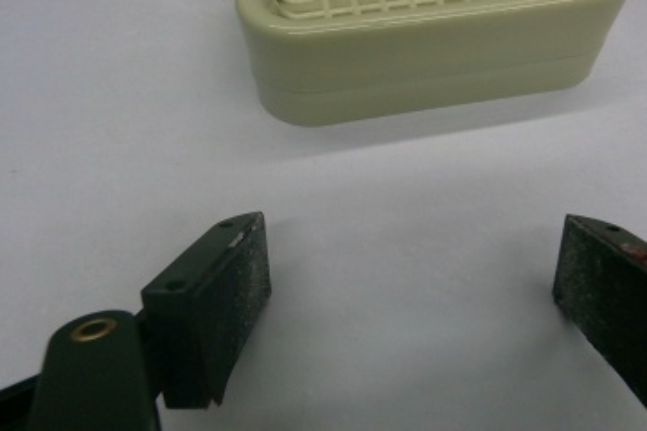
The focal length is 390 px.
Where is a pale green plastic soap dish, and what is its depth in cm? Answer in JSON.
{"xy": [358, 58], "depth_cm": 11.0}
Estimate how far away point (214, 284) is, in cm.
6.6
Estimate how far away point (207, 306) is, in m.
0.063
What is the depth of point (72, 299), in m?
0.100
